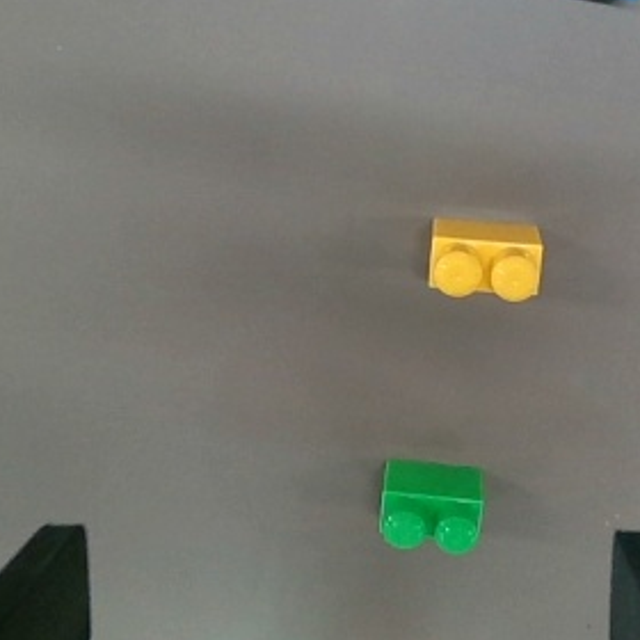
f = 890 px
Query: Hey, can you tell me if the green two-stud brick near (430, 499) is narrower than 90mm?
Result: yes
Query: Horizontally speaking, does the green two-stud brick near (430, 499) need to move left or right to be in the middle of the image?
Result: left
